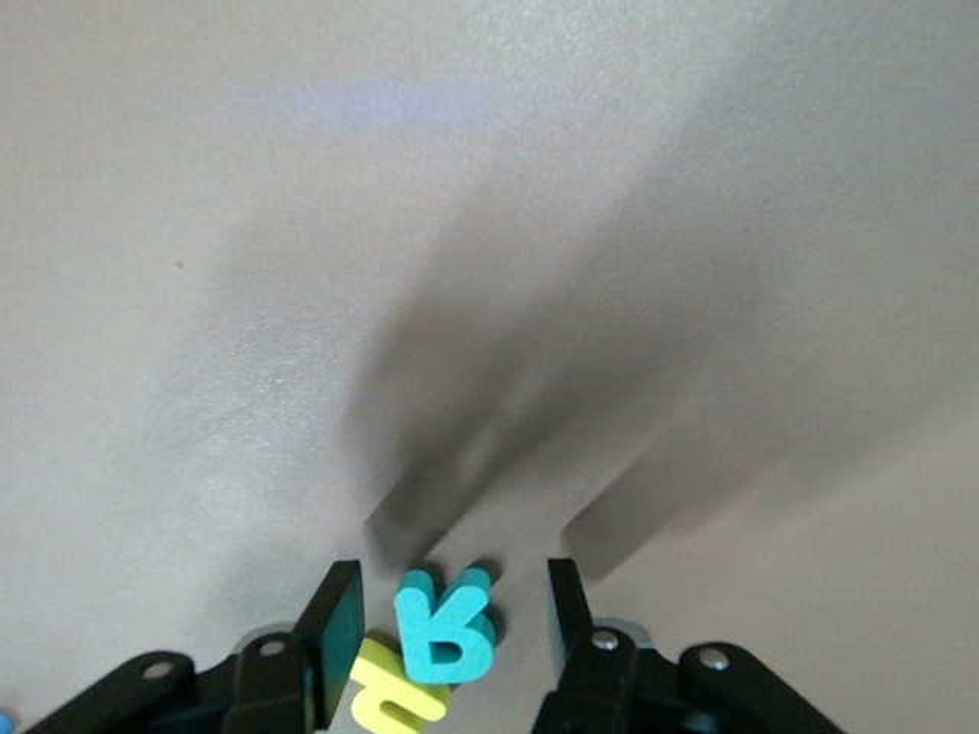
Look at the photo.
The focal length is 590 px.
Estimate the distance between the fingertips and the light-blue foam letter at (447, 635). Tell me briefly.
roughly 1.4 cm
